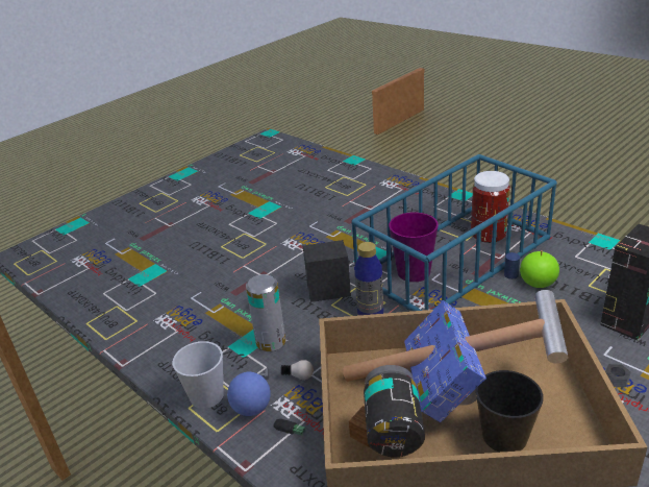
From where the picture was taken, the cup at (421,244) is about 121.3 cm away.
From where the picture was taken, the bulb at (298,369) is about 105.6 cm away.
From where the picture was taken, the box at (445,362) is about 94.4 cm away.
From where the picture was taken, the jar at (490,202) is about 131.0 cm away.
